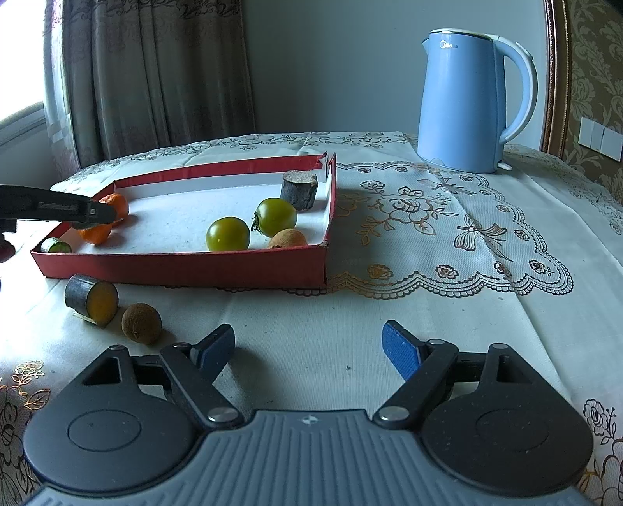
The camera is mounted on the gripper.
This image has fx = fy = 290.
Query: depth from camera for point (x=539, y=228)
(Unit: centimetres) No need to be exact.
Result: About 24 centimeters
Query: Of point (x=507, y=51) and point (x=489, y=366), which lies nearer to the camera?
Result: Point (x=489, y=366)
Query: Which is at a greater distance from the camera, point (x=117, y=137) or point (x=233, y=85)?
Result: Point (x=233, y=85)
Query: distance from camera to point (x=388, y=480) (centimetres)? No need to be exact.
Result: About 4 centimeters
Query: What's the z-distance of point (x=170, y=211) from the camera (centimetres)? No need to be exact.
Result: About 31 centimeters
